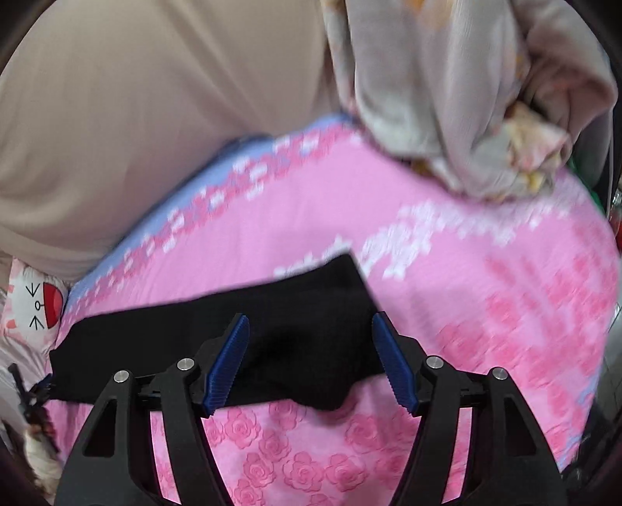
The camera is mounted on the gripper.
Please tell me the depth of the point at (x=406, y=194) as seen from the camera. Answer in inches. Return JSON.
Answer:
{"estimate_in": 10.2}
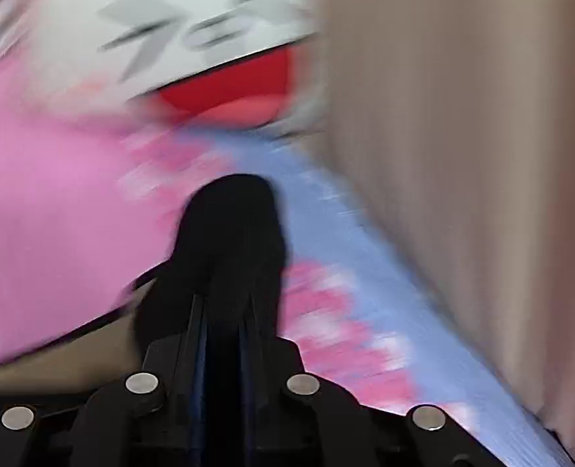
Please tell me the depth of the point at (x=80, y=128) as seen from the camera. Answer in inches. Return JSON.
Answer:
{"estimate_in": 14.9}
